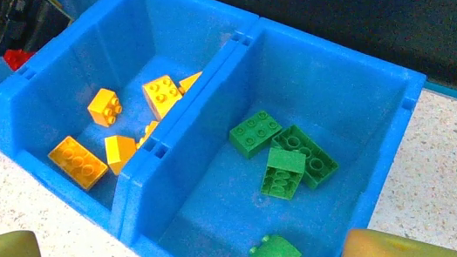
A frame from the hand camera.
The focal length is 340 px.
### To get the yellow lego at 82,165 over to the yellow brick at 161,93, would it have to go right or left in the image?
right

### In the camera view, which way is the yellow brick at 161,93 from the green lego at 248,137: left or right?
left

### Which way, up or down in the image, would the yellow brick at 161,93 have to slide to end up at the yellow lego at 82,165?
down

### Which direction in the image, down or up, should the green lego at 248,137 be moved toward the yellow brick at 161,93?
up

